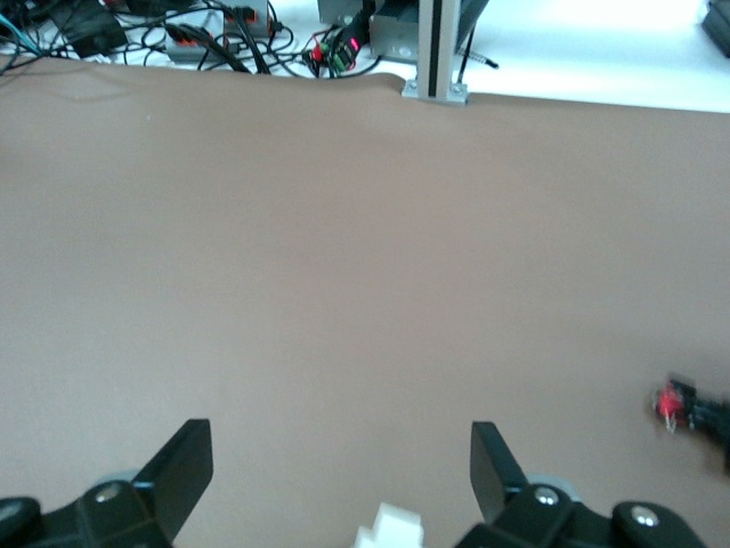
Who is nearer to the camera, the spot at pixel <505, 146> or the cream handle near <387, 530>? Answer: the cream handle near <387, 530>
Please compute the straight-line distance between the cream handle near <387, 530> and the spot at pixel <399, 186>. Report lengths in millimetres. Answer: about 323 millimetres
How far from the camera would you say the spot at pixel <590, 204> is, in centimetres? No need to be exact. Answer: about 44 centimetres
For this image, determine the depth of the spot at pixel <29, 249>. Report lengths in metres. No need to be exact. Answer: about 0.44 metres
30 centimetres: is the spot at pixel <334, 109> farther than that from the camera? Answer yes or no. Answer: yes
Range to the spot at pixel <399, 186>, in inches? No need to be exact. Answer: about 18 inches
